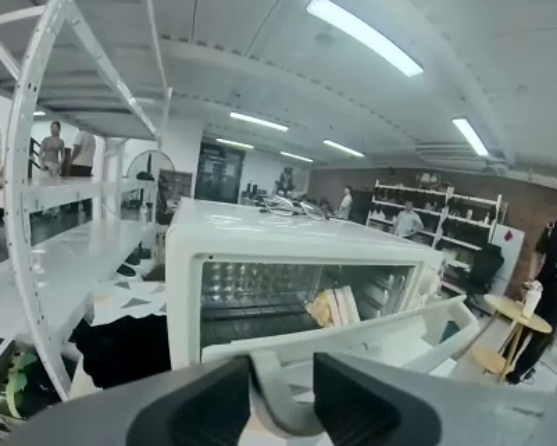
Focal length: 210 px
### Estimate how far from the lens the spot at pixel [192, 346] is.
160 mm

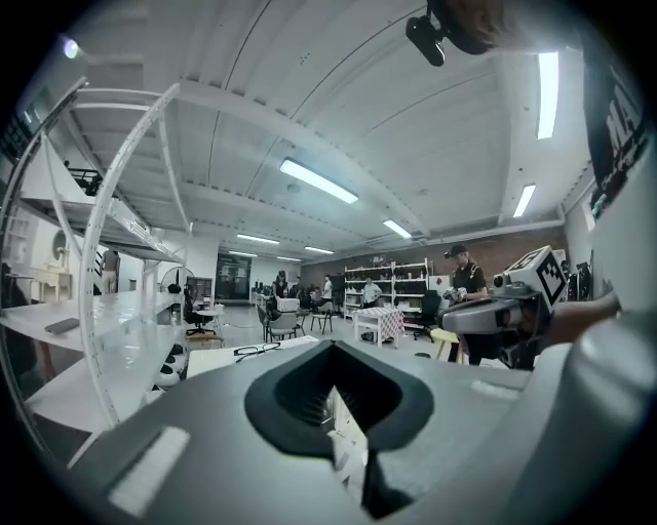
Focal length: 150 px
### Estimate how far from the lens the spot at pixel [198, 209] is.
2951 mm

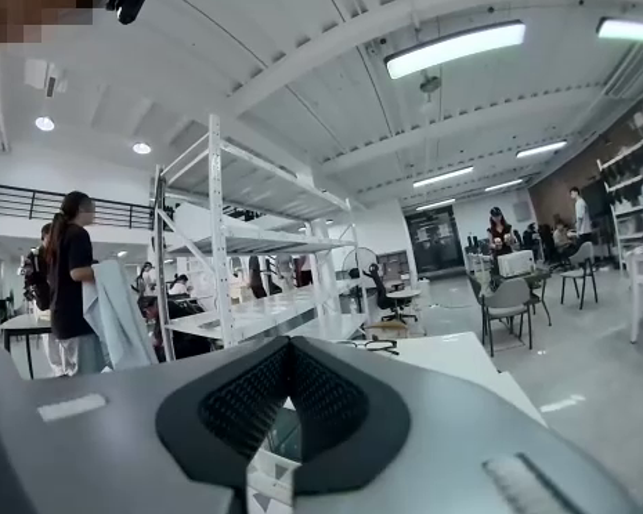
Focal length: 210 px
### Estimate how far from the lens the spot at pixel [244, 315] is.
1006 mm

